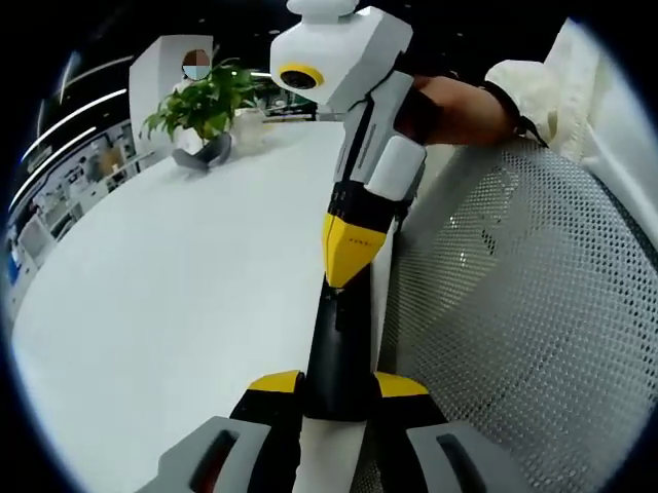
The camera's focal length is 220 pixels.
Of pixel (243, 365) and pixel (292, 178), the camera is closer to pixel (243, 365).
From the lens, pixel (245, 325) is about 153 mm away.
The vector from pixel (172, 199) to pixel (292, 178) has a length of 256 mm.
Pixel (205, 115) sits 406 mm from the camera.
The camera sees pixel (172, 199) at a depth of 326 mm.
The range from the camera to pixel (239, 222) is 258 mm.
